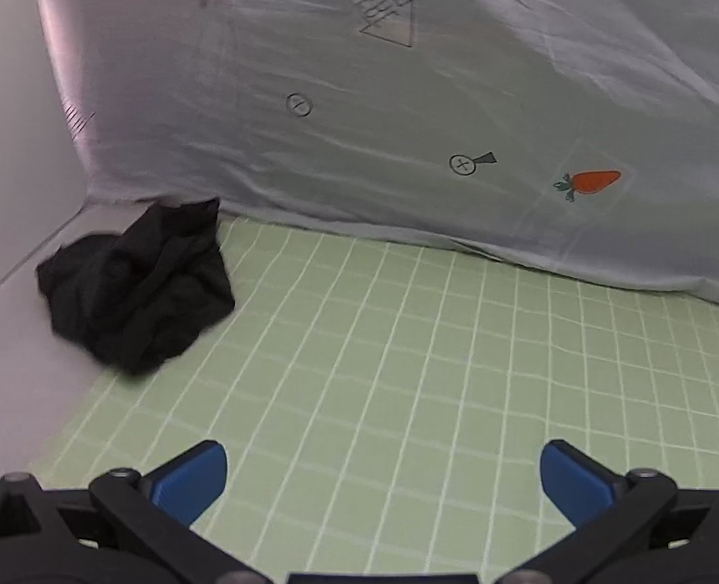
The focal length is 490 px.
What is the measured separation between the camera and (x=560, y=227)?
531mm

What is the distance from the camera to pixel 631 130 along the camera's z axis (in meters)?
0.43

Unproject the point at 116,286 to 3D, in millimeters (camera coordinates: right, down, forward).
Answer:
(-225, -8, 416)

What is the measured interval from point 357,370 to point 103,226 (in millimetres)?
453

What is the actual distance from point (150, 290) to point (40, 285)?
0.551ft

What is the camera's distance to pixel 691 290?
51.7 centimetres

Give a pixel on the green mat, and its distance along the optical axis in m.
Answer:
(443, 367), 0.437 m

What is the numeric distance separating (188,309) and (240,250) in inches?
5.13

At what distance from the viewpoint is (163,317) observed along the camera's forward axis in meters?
0.44

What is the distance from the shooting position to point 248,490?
0.34 m

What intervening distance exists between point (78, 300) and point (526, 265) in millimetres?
495

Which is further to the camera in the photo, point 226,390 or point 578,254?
point 578,254

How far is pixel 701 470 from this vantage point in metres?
0.34

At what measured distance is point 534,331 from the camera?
471 millimetres

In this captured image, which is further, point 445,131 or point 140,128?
point 140,128

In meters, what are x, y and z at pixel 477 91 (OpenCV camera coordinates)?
(0.115, -0.203, 0.455)

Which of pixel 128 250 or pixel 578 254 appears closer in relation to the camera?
pixel 128 250

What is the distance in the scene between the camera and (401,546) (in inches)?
12.25
